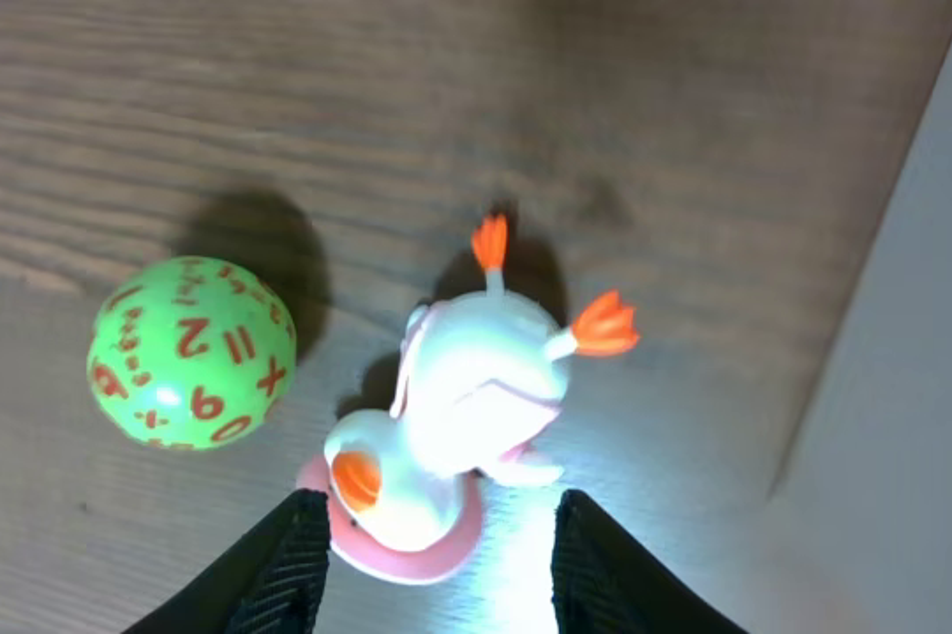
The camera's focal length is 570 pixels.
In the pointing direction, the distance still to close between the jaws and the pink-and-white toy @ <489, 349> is 7.9 cm.
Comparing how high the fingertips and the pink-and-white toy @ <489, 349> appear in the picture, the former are lower.
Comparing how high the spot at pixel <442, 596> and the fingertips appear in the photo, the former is lower.
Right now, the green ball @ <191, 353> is 10.5 cm from the gripper tips.
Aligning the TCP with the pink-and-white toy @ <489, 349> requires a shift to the right.
